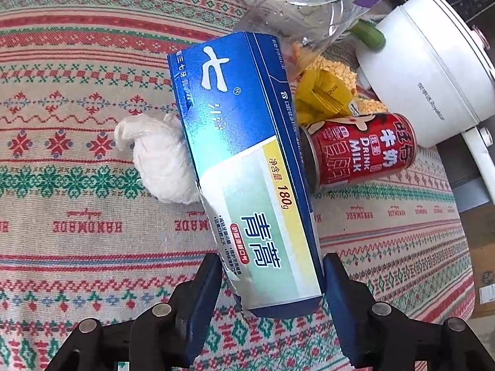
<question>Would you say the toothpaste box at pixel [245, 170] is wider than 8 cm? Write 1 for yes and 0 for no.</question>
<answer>0</answer>
